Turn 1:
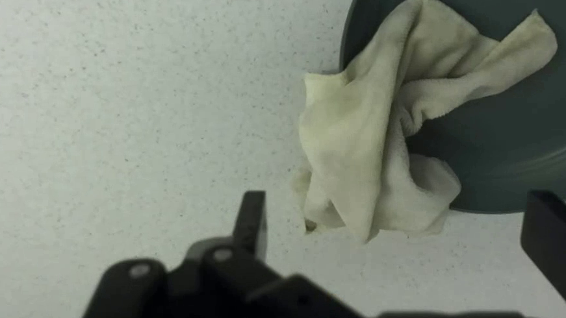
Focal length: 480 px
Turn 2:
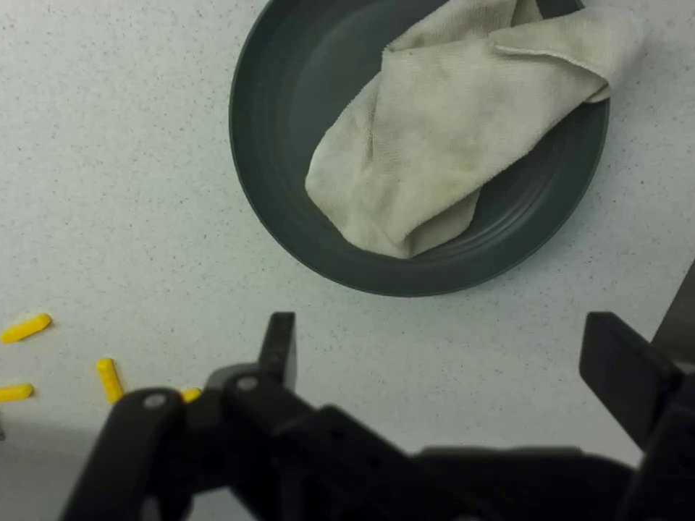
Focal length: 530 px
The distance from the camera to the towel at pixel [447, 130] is 37.7 centimeters.
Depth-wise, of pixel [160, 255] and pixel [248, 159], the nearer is pixel [248, 159].
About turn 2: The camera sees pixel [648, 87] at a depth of 36.8 centimeters.
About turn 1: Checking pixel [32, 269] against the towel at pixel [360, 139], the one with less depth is the towel at pixel [360, 139].
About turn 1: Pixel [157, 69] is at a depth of 35.5 centimeters.
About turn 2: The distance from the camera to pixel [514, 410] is 51.1 centimeters.
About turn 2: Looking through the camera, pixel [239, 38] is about 36.9 centimeters away.
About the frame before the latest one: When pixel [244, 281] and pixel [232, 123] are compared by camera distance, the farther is pixel [232, 123].
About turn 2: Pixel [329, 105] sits 38.5 centimeters from the camera.
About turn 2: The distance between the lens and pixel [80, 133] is 40.9 centimeters.
